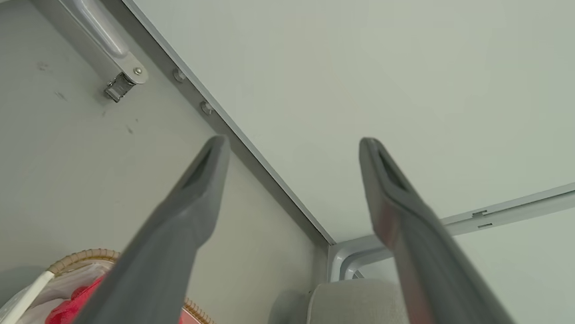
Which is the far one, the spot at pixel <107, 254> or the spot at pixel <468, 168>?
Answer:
The spot at pixel <468, 168>
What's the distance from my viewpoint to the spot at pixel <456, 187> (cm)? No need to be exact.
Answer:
80 centimeters
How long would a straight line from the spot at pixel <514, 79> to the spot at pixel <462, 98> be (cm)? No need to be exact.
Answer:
9 centimeters
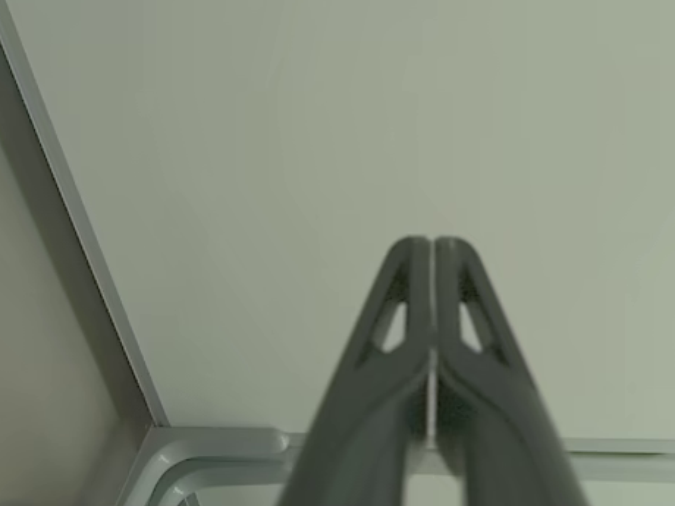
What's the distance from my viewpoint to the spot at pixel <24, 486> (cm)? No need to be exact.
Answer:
83 centimeters
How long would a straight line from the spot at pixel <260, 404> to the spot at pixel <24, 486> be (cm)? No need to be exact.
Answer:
28 centimeters
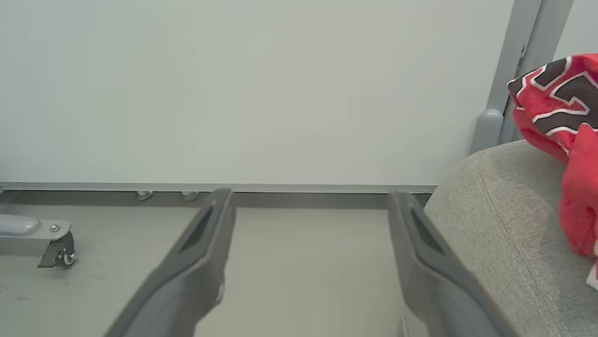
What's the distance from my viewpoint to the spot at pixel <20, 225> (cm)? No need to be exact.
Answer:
67 centimeters
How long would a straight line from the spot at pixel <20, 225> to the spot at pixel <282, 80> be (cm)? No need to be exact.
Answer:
53 centimeters
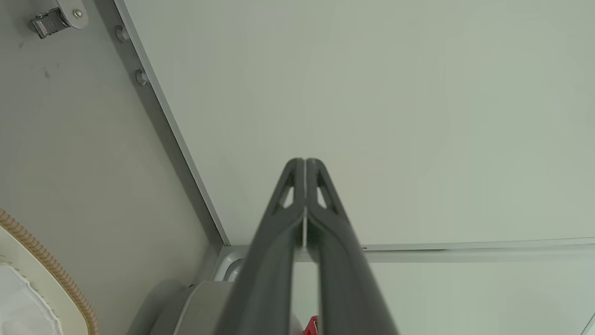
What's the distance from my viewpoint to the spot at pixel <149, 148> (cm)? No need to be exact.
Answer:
76 centimeters
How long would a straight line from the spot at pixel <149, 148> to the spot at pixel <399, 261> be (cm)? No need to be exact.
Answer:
76 centimeters
